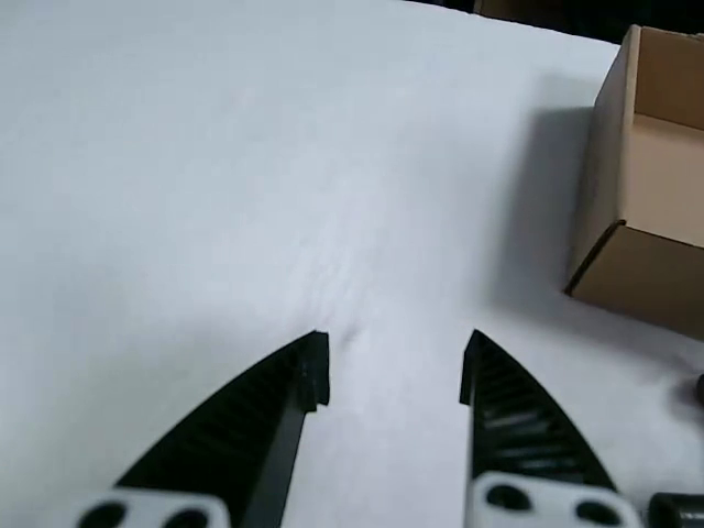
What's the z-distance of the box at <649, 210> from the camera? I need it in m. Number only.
0.268
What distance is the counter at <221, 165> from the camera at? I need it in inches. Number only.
10.4
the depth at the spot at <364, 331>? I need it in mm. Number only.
210
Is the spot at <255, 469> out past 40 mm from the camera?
yes
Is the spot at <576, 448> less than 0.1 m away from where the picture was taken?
yes
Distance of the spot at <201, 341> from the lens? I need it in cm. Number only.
20.5
